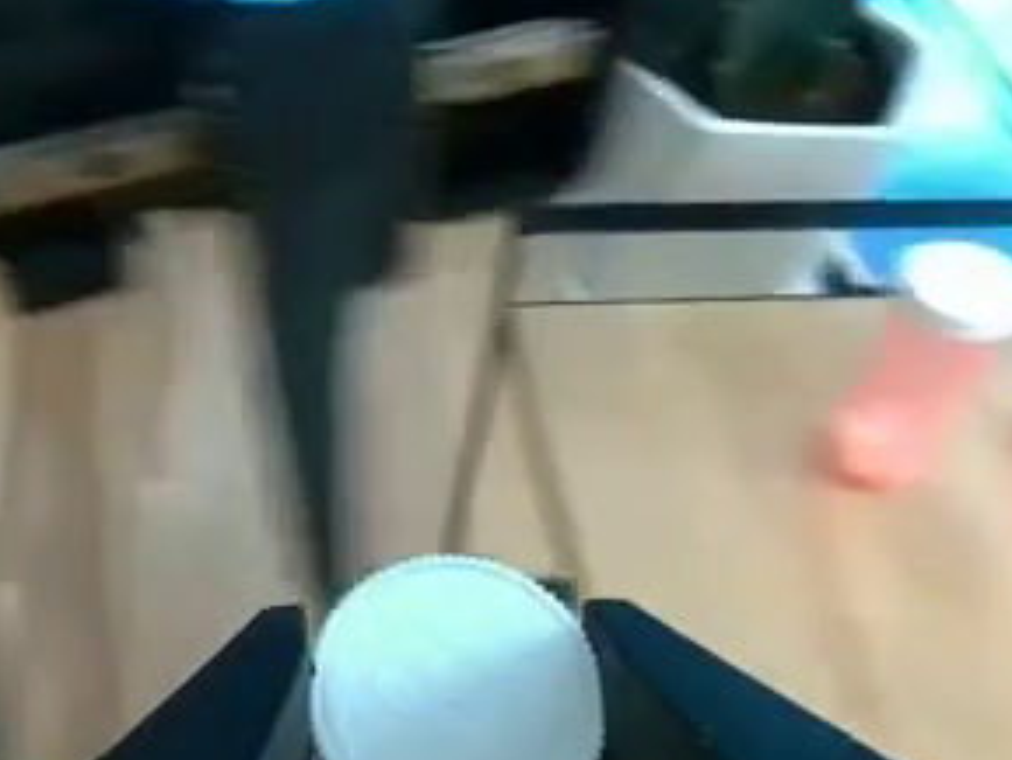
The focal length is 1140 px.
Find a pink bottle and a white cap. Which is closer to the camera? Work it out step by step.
Pink bottle: pixel (968, 309), depth ~ 24.5 cm
White cap: pixel (453, 688), depth ~ 9.7 cm
Compare the depths: 9.7 < 24.5
Closer to the camera: white cap
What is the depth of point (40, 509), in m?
0.446
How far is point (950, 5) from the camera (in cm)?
255.1
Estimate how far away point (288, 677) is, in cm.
8.8
